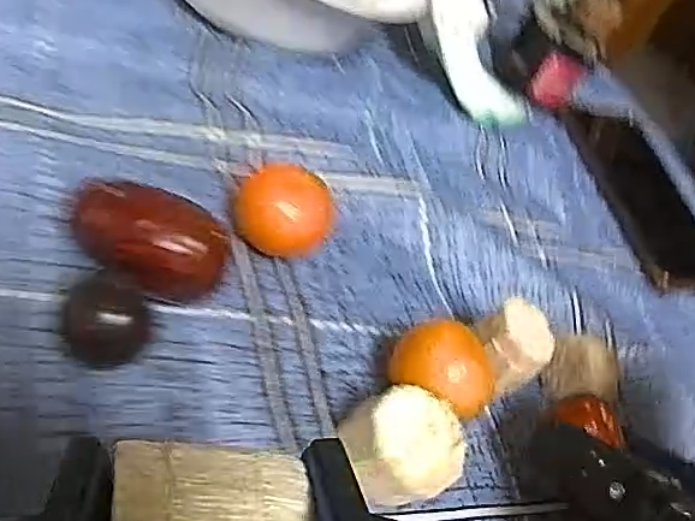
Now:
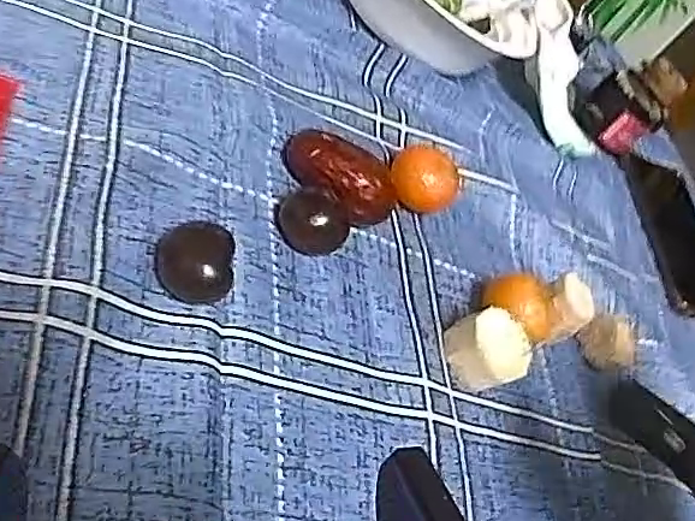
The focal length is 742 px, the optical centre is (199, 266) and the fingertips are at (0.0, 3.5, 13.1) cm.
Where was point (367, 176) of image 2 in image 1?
[176, 236]
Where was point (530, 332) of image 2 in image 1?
[461, 410]
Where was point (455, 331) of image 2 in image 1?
[349, 429]
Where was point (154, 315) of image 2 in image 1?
out of view
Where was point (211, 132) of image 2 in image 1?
out of view
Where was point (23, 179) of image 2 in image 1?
out of view
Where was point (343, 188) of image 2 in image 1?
[142, 262]
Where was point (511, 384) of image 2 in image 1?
[444, 491]
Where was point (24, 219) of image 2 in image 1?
out of view
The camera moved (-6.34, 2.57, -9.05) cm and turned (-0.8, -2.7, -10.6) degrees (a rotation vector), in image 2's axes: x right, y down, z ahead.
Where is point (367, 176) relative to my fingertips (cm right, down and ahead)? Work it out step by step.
Same point in image 1: (176, 236)
Lens distortion: small
Without the rotation = (176, 236) rotated by (0.8, 2.7, 10.6) degrees = (218, 225)
Shift in x = 218 − 367 = -149 px
Pixels from centre = 218 − 199 = 19 px
Depth = (focal length × move right − pixels from centre × move ahead) ÷ shift = (742 × (-6.34) − 19 × (-9.05)) ÷ (-149) = (-4704.28 − (-171.95)) ÷ (-149) = -4532.33 ÷ (-149) = 30.4 cm
Right of the camera ≈ 7.0 cm
Down from the camera ≈ -3.8 cm
From the fingertips = (right, down, depth) − fingertips = (7.0, -3.8, 30.4) − (0.0, 3.5, 13.1) = (7.0, -7.3, 17.3) cm
Would the fingertips close on that exact spot? no
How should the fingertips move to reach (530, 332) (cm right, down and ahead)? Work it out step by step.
Same point in image 1: (461, 410)
Lens distortion: large, but it mostly cancels out here
Without the rotation = (461, 410) rotated by (0.8, 2.7, 10.6) degrees = (469, 451)
Shift in y = 451 − 332 = 119 px
Pixels from centre = 451 − 266 = 185 px
Depth = (focal length × move down − pixels from centre × move ahead) ÷ shift = (742 × 2.57 − 185 × (-9.05)) ÷ 119 = (1906.94 − (-1674.25)) ÷ 119 = 3581.19 ÷ 119 = 30.1 cm
Right of the camera ≈ 14.5 cm
Down from the camera ≈ 2.9 cm
From the fingertips = (right, down, depth) − fingertips = (14.5, 2.9, 30.1) − (0.0, 3.5, 13.1) = (14.5, -0.6, 17.0) cm
Would the fingertips close on that exact spot? no
